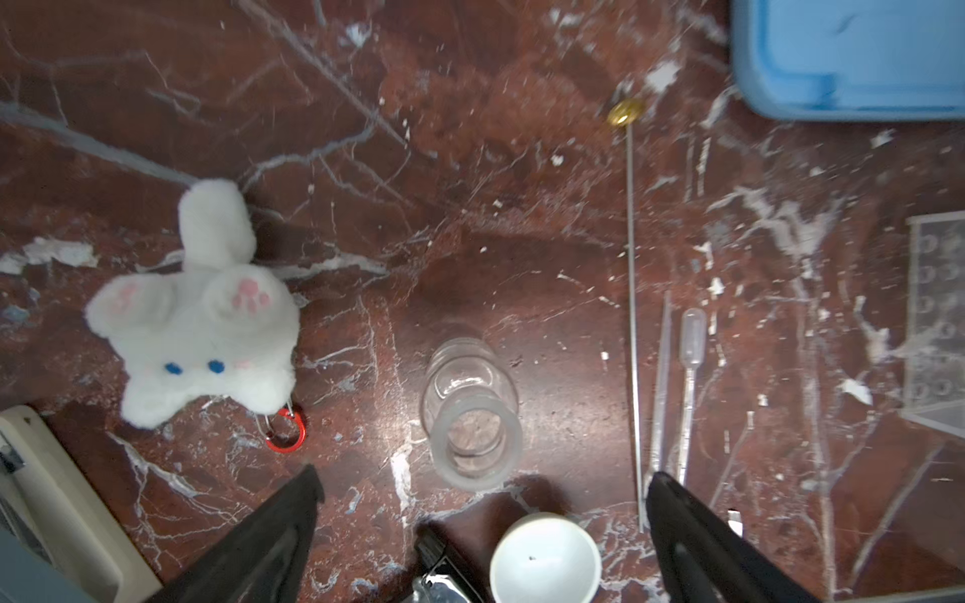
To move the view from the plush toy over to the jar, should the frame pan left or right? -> Right
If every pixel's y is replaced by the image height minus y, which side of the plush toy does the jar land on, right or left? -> Right
